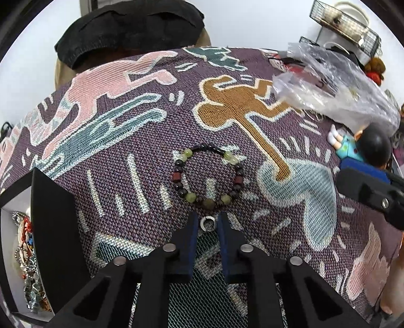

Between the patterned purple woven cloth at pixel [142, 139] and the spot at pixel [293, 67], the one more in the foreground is the patterned purple woven cloth at pixel [142, 139].
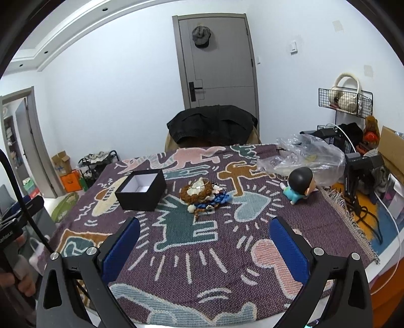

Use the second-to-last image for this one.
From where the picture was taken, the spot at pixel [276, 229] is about 5 in away.
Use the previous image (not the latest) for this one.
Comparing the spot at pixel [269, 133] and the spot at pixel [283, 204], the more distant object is the spot at pixel [269, 133].
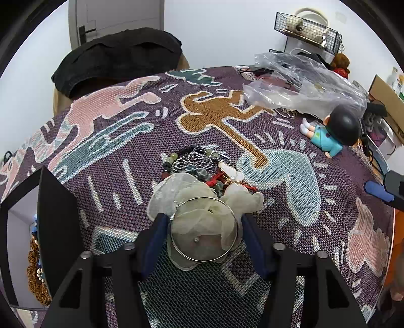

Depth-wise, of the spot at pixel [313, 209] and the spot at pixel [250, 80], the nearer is the spot at pixel [313, 209].
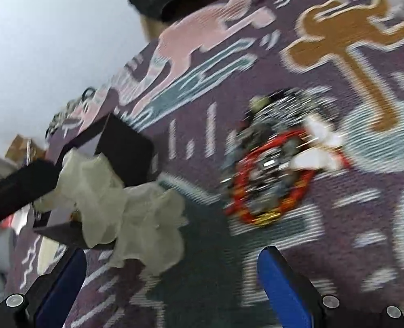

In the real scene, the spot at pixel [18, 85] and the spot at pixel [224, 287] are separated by 90 in, point to point.
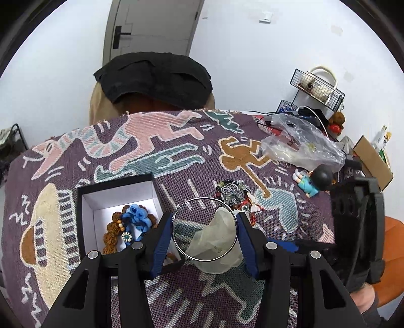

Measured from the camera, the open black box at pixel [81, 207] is 6 in away.
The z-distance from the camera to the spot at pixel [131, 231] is 7 in.
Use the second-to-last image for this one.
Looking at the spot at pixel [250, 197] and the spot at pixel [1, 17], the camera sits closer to the spot at pixel [250, 197].
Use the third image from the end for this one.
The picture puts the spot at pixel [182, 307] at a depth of 3 in.
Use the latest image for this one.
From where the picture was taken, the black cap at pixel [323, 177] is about 11 in away.
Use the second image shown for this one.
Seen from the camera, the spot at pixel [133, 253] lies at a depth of 10 in.
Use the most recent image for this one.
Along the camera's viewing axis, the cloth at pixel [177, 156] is 12 in out.
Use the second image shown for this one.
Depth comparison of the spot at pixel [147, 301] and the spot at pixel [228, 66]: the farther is the spot at pixel [228, 66].
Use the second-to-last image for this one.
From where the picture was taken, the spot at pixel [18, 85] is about 64 in away.
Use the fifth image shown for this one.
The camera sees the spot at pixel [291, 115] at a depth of 16 in.
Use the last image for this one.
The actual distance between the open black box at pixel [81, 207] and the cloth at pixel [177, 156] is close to 8 in.
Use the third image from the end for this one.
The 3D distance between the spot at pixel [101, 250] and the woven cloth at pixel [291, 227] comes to 7 in.
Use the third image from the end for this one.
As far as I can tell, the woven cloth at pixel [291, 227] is 5 in from the camera.
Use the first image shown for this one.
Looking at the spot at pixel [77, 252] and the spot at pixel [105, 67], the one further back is the spot at pixel [105, 67].
